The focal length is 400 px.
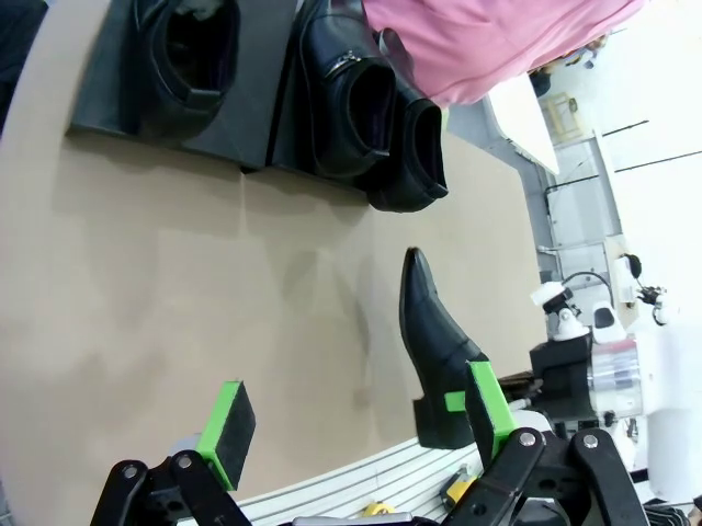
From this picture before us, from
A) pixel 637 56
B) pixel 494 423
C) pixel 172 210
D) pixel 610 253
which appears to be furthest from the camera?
pixel 637 56

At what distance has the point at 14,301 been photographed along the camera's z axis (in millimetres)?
267

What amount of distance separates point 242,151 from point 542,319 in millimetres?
945

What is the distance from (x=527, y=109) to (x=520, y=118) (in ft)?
0.507

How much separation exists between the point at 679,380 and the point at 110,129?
0.570 m

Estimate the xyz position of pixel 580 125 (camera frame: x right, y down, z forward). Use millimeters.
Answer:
(2503, -1595, 3681)

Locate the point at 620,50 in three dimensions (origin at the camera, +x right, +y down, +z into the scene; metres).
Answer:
(2.941, -2.417, 3.184)

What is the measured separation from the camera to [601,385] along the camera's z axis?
31.5 cm

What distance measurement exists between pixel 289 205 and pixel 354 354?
0.220 metres

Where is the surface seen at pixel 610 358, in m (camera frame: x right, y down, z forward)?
(0.244, 0.084, 0.317)

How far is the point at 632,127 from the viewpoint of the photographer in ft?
10.585

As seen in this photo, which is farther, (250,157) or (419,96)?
(419,96)

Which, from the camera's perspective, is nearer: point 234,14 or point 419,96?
point 234,14

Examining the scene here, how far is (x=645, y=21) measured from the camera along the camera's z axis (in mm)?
2873

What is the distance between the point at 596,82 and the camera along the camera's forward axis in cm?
347.2

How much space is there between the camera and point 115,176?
1.166ft

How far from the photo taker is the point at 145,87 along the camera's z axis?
267 millimetres

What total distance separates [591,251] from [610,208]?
490 mm

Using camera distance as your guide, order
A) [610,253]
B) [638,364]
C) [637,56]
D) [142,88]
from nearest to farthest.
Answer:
1. [142,88]
2. [638,364]
3. [610,253]
4. [637,56]

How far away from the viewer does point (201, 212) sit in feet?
1.379

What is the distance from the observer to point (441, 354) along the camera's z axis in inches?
18.39

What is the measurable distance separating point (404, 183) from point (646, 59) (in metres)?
4.508

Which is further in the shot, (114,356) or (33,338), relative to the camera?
(114,356)
